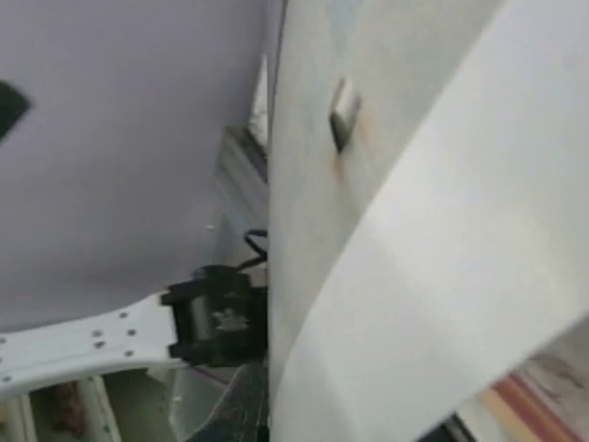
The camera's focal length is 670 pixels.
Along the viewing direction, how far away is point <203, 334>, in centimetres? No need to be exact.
Approx. 57 cm.
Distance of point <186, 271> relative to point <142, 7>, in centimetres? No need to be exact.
Approx. 38 cm.
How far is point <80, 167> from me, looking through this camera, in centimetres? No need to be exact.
Approx. 80 cm.
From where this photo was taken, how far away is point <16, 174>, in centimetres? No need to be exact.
Approx. 77 cm.
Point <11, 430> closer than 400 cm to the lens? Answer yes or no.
Yes.
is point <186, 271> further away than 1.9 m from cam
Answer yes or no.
No.
